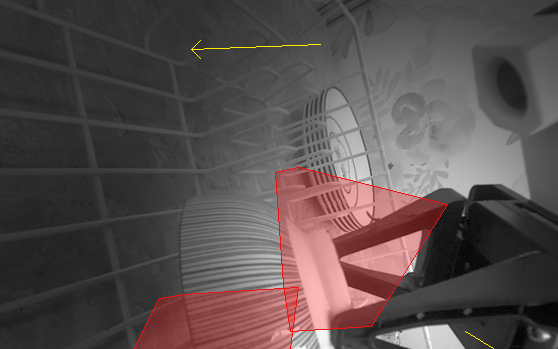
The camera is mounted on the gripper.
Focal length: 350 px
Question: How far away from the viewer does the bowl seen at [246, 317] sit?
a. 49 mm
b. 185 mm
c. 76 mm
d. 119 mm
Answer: d

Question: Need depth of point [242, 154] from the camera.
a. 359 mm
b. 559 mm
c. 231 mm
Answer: a

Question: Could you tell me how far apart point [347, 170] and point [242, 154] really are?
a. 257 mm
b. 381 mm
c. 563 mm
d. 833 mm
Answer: a

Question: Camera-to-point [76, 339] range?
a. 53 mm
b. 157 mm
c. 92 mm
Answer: b

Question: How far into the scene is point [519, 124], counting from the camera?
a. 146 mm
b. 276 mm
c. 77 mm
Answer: a

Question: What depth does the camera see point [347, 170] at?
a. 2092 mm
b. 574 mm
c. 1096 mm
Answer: b

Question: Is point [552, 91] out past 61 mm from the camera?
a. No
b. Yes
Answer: b

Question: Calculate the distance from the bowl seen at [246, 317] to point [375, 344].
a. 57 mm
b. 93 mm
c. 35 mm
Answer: a

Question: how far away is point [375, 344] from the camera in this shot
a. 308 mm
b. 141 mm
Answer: b

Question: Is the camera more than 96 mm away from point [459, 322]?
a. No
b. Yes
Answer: b

